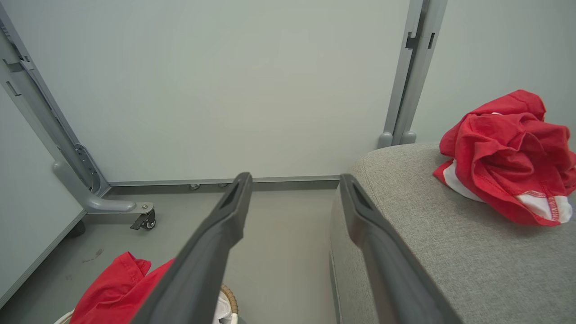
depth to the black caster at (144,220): 670 millimeters
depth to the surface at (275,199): 787 millimeters
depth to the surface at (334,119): 644 millimeters
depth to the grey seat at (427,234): 242 millimeters
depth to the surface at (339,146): 694 millimeters
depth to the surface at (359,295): 271 millimeters
